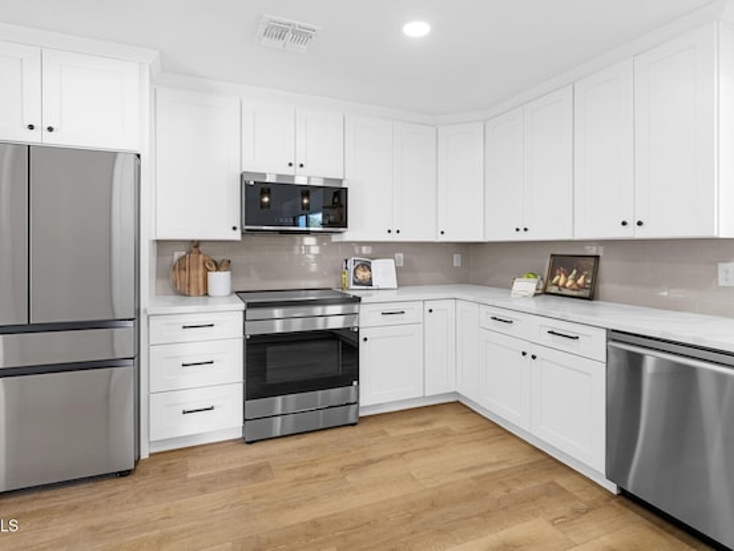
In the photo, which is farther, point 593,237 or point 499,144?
point 499,144

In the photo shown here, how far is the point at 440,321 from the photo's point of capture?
11.3 ft

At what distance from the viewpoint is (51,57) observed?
7.51 feet

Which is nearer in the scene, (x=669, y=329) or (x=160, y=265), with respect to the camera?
(x=669, y=329)

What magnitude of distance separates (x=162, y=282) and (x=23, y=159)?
1.26m

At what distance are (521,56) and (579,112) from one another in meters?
0.53

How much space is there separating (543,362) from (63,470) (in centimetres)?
278

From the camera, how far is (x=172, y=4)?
6.73ft

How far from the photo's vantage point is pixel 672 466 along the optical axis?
1.97 m

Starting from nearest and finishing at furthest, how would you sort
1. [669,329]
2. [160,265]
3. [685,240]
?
[669,329] < [685,240] < [160,265]

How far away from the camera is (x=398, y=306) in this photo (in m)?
3.28

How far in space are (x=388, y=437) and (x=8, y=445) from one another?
2.15m

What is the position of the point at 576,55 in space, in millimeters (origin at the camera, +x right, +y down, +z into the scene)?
(1267, -1336, 2655)

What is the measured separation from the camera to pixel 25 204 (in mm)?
2125

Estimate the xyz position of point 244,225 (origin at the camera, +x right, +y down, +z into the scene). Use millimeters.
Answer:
(-875, -355, 3011)

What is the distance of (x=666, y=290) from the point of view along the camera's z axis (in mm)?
2656

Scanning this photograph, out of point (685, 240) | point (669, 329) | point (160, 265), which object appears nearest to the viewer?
point (669, 329)

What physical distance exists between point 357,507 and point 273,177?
2187 millimetres

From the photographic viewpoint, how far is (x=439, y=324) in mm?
3431

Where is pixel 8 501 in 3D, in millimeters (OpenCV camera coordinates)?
(-1830, 1150, 2116)

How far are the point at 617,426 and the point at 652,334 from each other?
0.52 metres

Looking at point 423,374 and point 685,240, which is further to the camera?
point 423,374

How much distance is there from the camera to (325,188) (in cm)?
328
